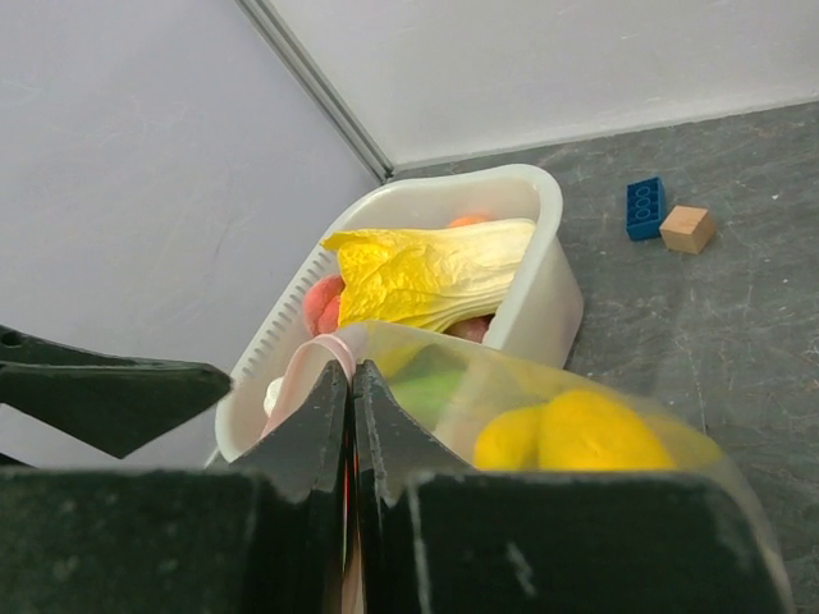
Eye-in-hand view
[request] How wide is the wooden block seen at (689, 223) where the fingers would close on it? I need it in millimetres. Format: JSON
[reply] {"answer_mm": 46}
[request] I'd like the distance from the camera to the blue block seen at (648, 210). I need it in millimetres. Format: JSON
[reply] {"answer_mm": 535}
